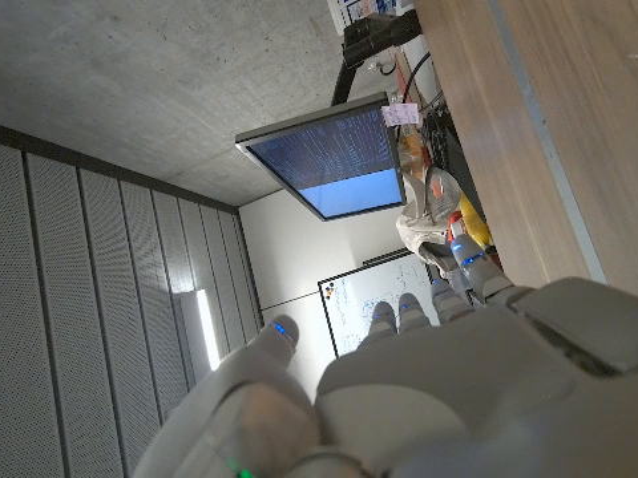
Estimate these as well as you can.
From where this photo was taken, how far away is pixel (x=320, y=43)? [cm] About 133.8 cm from the camera.
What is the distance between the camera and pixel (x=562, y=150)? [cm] About 20.8 cm from the camera.
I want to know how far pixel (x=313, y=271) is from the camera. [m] The depth is 2.474 m.
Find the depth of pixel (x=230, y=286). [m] 2.349 m from the camera.
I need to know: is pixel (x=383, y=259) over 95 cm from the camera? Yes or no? Yes
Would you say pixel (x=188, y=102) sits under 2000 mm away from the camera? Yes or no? Yes
